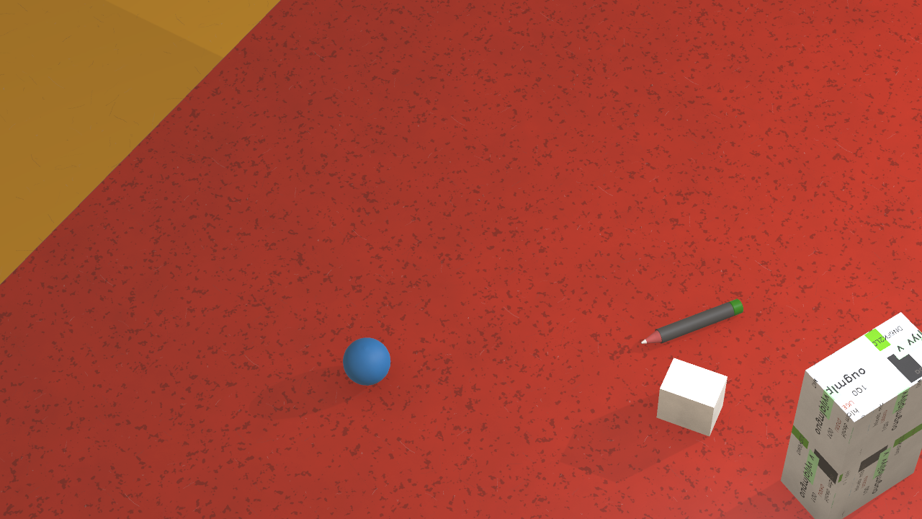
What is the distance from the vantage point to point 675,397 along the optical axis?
158.5 centimetres

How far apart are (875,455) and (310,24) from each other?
776mm

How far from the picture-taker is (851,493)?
59.97 inches

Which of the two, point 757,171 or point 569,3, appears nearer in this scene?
point 757,171

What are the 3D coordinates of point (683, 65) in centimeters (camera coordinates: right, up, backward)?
(22.9, 20.0, -187.9)

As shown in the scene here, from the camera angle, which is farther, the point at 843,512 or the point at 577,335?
the point at 577,335

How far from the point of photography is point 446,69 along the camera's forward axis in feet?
6.182

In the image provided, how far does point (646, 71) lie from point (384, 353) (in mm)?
451

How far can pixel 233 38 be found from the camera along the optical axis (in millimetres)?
2868

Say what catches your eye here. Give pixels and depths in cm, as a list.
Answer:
- box [858, 422]: 141.8 cm
- block [691, 396]: 157.9 cm

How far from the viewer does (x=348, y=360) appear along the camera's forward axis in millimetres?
1626

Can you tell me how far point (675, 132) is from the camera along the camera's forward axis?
1825 millimetres

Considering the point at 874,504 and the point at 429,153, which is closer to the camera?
the point at 874,504

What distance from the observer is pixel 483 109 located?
1.850 m

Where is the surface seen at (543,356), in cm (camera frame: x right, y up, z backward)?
(7.5, -8.8, -166.5)

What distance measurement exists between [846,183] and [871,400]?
1.325ft

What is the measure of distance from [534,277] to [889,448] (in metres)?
0.382

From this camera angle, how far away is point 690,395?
1580 mm
